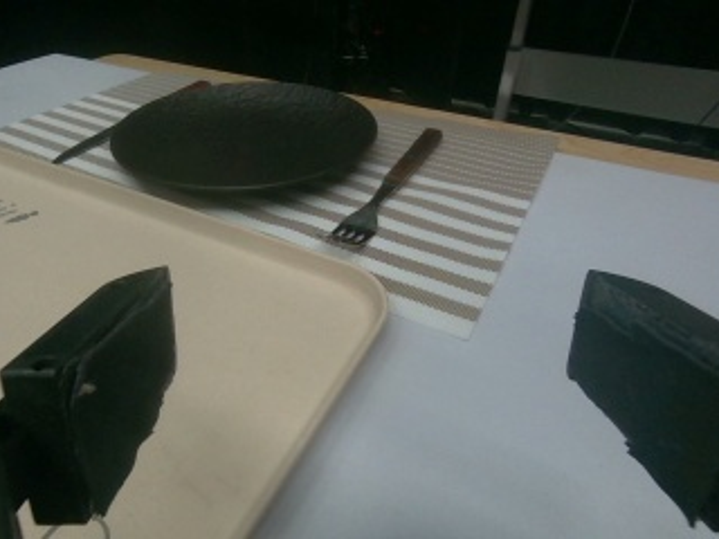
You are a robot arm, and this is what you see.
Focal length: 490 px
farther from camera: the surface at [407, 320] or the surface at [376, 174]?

the surface at [376, 174]

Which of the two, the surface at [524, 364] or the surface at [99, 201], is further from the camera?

the surface at [99, 201]

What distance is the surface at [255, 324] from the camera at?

approx. 0.241m

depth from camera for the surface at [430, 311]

approx. 0.259m

